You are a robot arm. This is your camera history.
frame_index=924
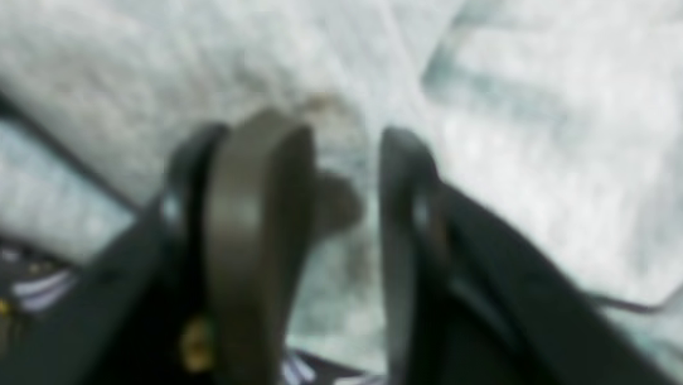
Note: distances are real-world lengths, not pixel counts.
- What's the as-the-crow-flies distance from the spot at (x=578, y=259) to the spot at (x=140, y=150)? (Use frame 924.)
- 8.1 centimetres
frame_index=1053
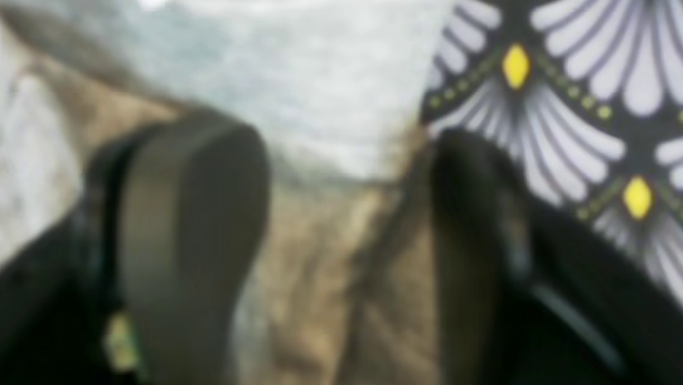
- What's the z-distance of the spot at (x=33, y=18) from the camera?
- 9.7 centimetres
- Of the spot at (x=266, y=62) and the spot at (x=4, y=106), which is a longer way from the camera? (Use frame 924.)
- the spot at (x=4, y=106)
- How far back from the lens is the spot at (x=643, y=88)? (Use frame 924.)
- 12.0 centimetres
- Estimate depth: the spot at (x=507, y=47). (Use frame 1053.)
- 11.1 centimetres
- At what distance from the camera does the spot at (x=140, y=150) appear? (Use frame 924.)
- 12.2 centimetres
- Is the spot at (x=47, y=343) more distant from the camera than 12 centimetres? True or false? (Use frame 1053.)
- false
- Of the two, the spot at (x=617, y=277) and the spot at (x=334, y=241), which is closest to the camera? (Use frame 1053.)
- the spot at (x=617, y=277)
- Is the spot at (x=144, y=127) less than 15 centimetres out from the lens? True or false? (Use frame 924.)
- true
